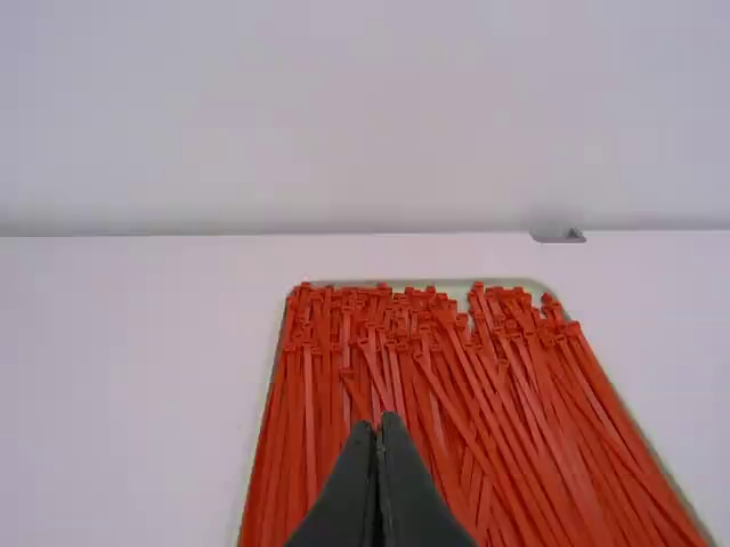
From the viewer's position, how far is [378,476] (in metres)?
0.07

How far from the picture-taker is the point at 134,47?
0.46 metres

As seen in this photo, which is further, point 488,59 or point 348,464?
point 488,59

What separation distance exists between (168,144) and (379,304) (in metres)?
0.32

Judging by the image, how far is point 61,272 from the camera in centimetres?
46.7

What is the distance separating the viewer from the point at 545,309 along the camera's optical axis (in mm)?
425

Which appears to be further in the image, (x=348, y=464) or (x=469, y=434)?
(x=469, y=434)

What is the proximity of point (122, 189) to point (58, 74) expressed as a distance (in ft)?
0.44

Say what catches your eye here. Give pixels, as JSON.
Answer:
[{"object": "cable ties", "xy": [456, 399]}]

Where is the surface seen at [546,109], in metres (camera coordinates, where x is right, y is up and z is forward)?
(0.202, 0.197, 0.519)

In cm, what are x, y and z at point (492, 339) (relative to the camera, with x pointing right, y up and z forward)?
(10.1, -5.3, 38.5)

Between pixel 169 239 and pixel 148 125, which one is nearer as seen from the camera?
pixel 148 125

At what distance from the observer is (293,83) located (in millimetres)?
491

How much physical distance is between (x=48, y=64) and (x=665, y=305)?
682 millimetres

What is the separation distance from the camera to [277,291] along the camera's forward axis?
45.1 centimetres

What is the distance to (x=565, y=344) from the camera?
371 millimetres

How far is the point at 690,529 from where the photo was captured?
24.9 cm

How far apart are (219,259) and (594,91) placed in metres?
0.47
